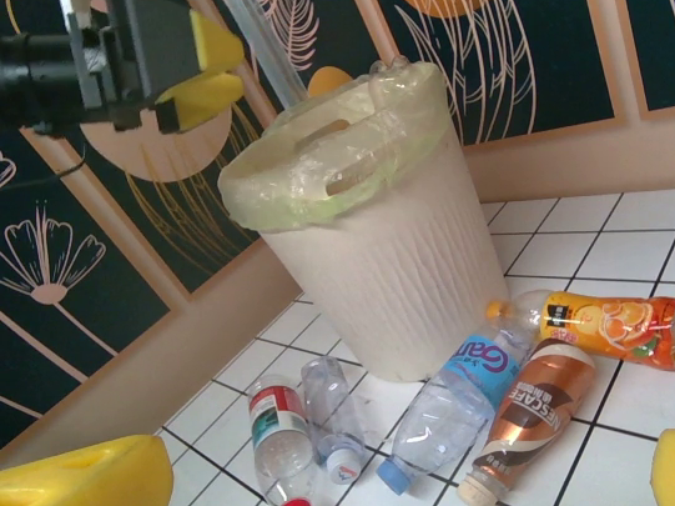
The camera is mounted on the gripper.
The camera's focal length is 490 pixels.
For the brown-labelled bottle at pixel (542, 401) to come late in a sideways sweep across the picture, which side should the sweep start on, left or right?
left

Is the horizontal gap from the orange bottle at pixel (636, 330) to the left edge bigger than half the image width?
yes

